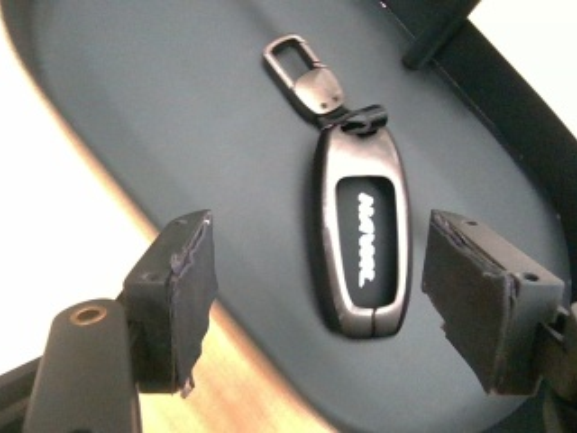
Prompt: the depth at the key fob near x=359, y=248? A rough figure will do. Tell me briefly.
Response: The camera is separated from the key fob near x=359, y=248 by 6 inches.

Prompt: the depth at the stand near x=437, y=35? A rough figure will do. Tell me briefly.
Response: The camera is separated from the stand near x=437, y=35 by 7 inches.

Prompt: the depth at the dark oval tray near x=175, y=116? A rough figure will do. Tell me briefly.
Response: The camera is separated from the dark oval tray near x=175, y=116 by 7 inches.

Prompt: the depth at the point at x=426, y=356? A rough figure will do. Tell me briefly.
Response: The camera is separated from the point at x=426, y=356 by 7 inches.

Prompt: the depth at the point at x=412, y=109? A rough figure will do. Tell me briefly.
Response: The camera is separated from the point at x=412, y=109 by 8 inches.

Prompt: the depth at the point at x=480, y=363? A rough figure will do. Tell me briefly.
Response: The camera is separated from the point at x=480, y=363 by 3 inches.

